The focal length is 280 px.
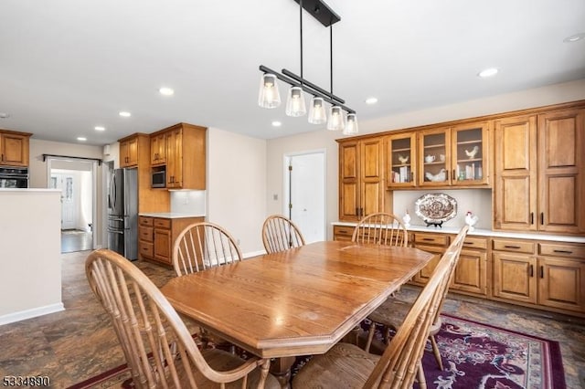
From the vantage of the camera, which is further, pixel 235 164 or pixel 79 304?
pixel 235 164

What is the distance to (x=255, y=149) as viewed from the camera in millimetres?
5703

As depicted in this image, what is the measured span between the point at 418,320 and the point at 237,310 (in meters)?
0.65

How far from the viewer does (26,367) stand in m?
1.97

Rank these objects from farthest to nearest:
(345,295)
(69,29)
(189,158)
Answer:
(189,158) → (69,29) → (345,295)

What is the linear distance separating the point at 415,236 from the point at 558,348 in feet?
5.11

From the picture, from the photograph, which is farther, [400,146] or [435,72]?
[400,146]

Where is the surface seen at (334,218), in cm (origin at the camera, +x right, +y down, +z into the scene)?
(71, 41, 483)

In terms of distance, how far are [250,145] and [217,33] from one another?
3.54 meters

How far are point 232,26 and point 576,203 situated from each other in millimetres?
3503

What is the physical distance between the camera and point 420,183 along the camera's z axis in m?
3.66

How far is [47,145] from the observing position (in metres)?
5.72

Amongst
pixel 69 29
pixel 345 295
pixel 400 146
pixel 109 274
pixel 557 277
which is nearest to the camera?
pixel 109 274

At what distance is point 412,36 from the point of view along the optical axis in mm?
2127

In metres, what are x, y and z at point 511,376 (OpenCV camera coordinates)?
(1.43, 1.19, 1.86)

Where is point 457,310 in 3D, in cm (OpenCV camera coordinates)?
(172, 121, 296)

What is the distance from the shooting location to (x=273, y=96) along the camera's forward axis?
5.20ft

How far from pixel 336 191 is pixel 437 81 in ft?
7.39

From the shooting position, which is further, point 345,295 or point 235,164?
point 235,164

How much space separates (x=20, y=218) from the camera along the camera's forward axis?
110 inches

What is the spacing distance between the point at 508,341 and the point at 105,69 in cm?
420

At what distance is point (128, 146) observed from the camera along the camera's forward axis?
5477 millimetres

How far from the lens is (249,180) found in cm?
557
